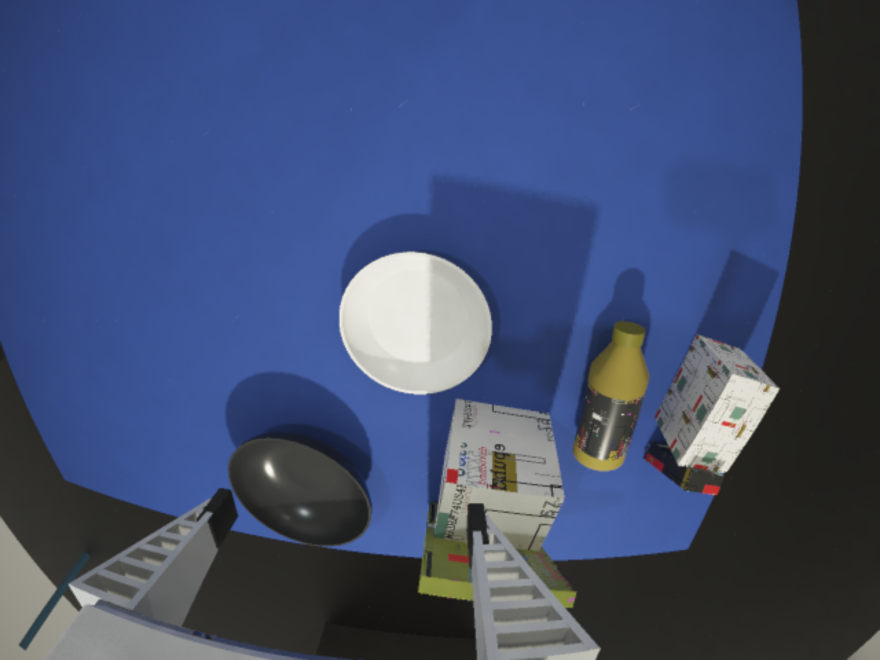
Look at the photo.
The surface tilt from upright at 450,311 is 90°.
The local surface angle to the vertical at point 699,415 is 1°.
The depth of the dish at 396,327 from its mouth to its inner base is 22 mm.
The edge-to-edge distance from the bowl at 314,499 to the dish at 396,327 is 101 mm.
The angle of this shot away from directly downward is 25°.
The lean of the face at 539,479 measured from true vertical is 0°.
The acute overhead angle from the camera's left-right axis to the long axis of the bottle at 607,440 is 89°.
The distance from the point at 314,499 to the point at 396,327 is 291 mm.
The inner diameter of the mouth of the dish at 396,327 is 137 mm.
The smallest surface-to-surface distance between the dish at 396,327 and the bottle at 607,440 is 101 mm.
